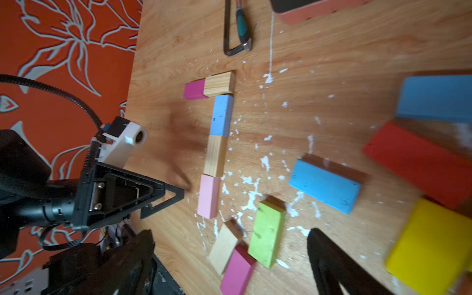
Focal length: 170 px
Operator: Can you measure the light blue block at (222, 115) to the loose blue block at (324, 189)? [inches]
Robot: 6.5 inches
Operator: Does the width of the loose blue block at (324, 189) exceed 1.8 inches? Write 1 for yes and 0 for no.
Robot: 0
Operator: Give me the range from the camera to the red block at (419, 158). [inches]
Robot: 4.8 inches
Operator: Depth estimate for the loose blue block at (324, 189), please. [inches]
Robot: 6.3 inches
Operator: Estimate how far from the lens the light blue block at (222, 115) is. [inches]
Robot: 10.2 inches
